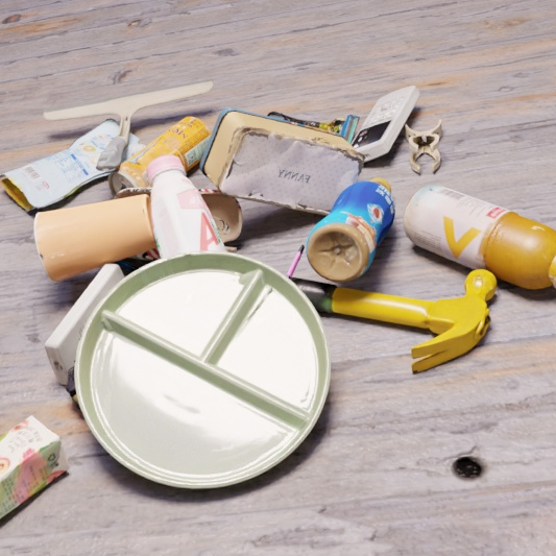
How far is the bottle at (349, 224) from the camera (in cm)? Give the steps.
Opposite edges: (386, 180), (316, 273)
True size parallel to the image plane: about 12.1 cm
Apparent size = sqrt((386 - 316)^2 + (273 - 180)^2) = 116 px
Focal length: about 960 px
Depth = focal length * true size / apparent size = 960 * 12.1 / 116 = 100.1 cm
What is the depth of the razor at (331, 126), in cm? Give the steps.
Opposite edges: (267, 116), (358, 120)
True size parallel to the image plane: about 12.0 cm
Apparent size = sqrt((358 - 267)^2 + (120 - 116)^2) = 91 px
Depth = focal length * true size / apparent size = 960 * 12.0 / 91 = 126.6 cm
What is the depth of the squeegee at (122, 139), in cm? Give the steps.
Opposite edges: (44, 117), (212, 85)
True size parallel to the image plane: about 22.2 cm
Apparent size = sqrt((212 - 44)^2 + (117 - 85)^2) = 171 px
Depth = focal length * true size / apparent size = 960 * 22.2 / 171 = 124.6 cm
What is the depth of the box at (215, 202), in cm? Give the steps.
Opposite edges: (119, 197), (234, 198)
True size parallel to the image plane: about 13.0 cm
Apparent size = sqrt((234 - 119)^2 + (198 - 197)^2) = 115 px
Depth = focal length * true size / apparent size = 960 * 13.0 / 115 = 108.5 cm
